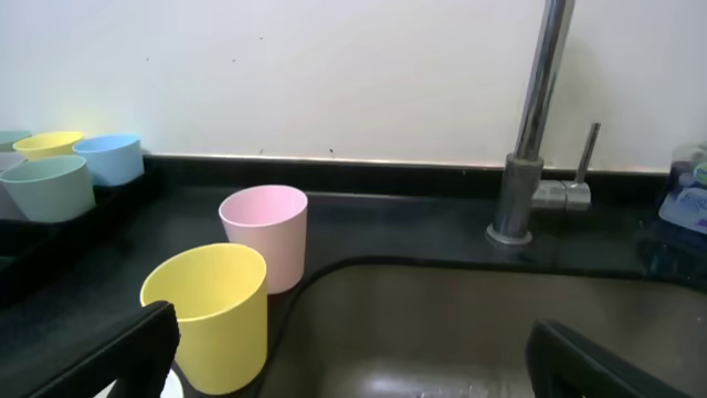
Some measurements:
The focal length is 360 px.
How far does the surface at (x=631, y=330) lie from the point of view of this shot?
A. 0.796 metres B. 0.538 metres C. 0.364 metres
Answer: C.
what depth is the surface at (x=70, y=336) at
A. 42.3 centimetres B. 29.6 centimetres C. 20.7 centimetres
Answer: B.
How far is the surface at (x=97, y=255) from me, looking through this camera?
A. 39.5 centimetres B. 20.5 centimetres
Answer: A.
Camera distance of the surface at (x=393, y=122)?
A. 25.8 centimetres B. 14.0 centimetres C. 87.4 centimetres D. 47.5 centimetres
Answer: D.
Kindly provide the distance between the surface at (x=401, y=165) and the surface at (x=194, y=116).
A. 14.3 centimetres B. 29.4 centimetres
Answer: B.
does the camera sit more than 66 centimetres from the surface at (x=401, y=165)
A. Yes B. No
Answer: B.
